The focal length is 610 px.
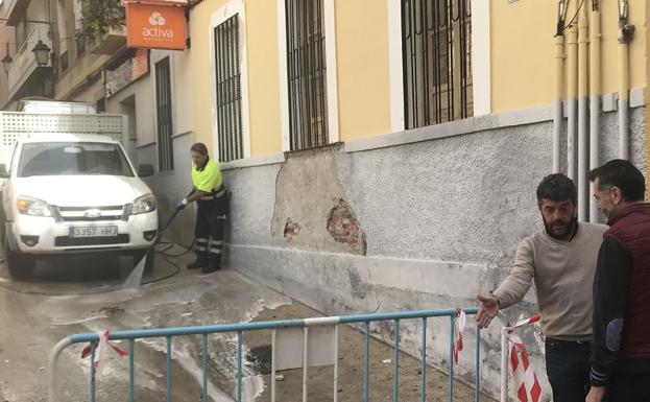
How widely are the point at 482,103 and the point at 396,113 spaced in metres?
1.07

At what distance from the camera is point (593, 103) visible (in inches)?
149

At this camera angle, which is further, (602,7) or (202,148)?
(202,148)

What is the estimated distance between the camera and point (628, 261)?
7.18 ft

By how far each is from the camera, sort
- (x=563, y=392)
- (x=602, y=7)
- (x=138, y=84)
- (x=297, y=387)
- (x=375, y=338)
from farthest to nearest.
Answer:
(x=138, y=84) > (x=375, y=338) > (x=297, y=387) > (x=602, y=7) > (x=563, y=392)

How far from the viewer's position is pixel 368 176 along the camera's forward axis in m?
5.98

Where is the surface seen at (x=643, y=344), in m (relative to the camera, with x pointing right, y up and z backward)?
(1.15, -0.52, -2.21)

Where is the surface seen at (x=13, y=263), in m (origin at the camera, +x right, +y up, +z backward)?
(-4.13, -0.83, -8.13)

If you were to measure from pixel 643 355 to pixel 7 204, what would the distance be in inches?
316

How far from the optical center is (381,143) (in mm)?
5742

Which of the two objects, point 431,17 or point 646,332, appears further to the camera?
point 431,17

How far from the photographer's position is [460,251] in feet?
16.0

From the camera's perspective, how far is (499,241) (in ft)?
14.8

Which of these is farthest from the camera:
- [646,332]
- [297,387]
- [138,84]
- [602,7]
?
[138,84]

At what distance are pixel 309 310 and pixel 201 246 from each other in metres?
2.69

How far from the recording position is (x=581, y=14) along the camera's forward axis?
150 inches

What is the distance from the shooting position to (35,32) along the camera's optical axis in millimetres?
22156

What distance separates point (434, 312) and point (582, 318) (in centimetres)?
75

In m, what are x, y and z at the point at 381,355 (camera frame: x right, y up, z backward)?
(0.50, -1.38, -5.47)

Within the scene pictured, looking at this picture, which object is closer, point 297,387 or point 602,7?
point 602,7

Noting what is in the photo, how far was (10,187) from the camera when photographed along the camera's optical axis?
26.3 ft

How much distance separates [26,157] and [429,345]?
6.32 m

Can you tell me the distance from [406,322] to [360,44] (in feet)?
8.88
